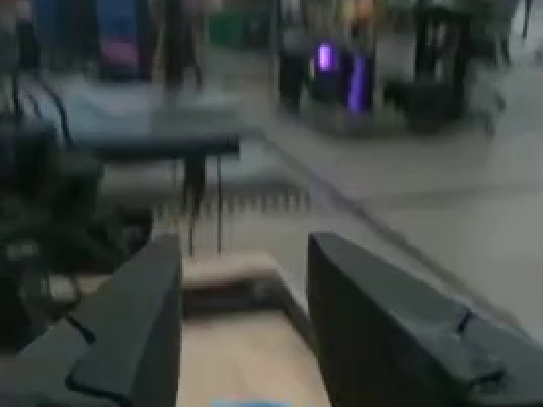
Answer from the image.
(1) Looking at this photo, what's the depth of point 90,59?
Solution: roughly 116.8 cm
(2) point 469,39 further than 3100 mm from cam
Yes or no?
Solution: yes
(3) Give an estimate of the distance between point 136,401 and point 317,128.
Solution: roughly 509.9 cm
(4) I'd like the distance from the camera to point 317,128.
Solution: roughly 511.3 cm
